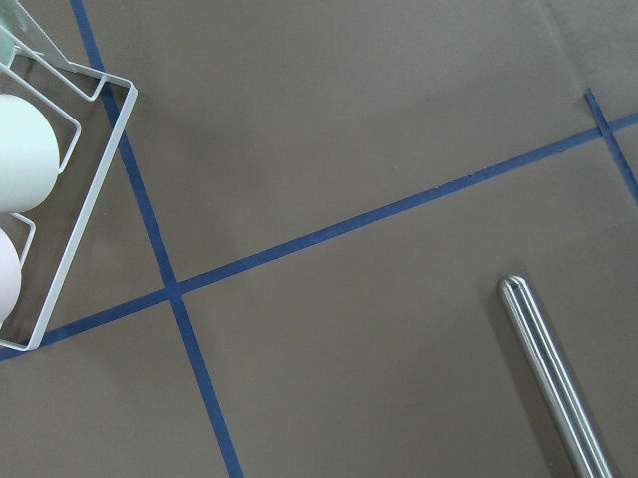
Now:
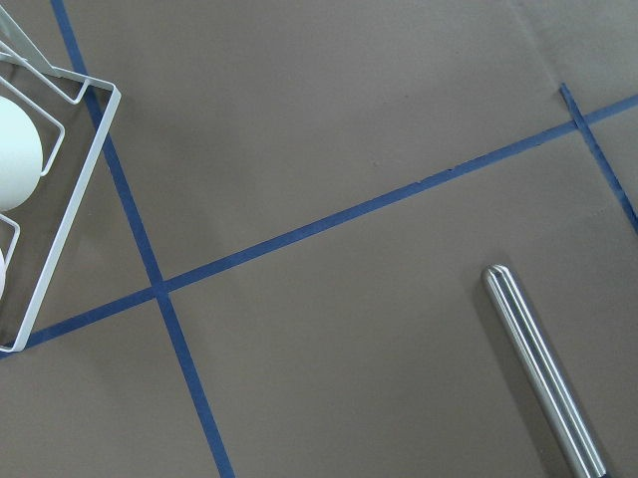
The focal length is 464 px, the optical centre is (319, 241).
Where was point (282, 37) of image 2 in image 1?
[301, 35]
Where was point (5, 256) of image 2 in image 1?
[20, 254]
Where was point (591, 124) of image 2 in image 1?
[616, 132]
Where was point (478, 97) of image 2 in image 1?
[501, 101]
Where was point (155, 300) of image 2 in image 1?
[168, 301]
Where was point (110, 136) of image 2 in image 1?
[126, 134]
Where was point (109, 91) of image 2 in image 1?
[125, 87]
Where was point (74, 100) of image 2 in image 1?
[90, 96]
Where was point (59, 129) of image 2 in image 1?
[75, 127]
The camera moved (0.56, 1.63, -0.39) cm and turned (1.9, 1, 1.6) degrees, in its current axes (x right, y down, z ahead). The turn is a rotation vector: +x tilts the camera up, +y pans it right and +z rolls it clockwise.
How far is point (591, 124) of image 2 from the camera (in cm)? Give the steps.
In image 1: (616, 132)
Lens distortion: small
With the camera's turn undone = (616, 132) rotated by (-1.9, -1, -1.6) degrees = (600, 141)
Parallax in y = 141 − 124 = 17 px
Pixels from centre = 141 − 241 = -100 px
Depth = (focal length × move down − pixels from centre × move ahead) ÷ parallax = (464 × 1.63 − (-100) × (-0.39)) ÷ 17 = (756.32 − 39) ÷ 17 = 717.32 ÷ 17 = 42.2 cm
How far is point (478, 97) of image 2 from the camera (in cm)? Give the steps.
In image 1: (501, 101)
Lens distortion: small
With the camera's turn undone = (501, 101) rotated by (-1.9, -1, -1.6) degrees = (486, 114)
Parallax in y = 114 − 97 = 17 px
Pixels from centre = 114 − 241 = -127 px
Depth = (focal length × move down − pixels from centre × move ahead) ÷ parallax = (464 × 1.63 − (-127) × (-0.39)) ÷ 17 = (756.32 − 49.53) ÷ 17 = 706.79 ÷ 17 = 41.6 cm
